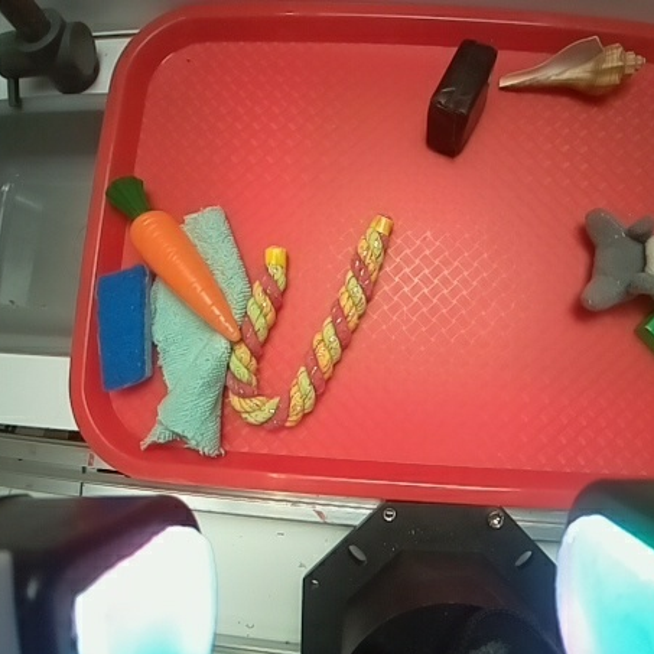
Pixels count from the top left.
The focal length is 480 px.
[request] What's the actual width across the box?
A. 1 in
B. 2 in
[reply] A.
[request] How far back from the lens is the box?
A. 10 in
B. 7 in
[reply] A.
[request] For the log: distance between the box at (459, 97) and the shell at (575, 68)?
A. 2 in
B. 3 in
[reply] B.
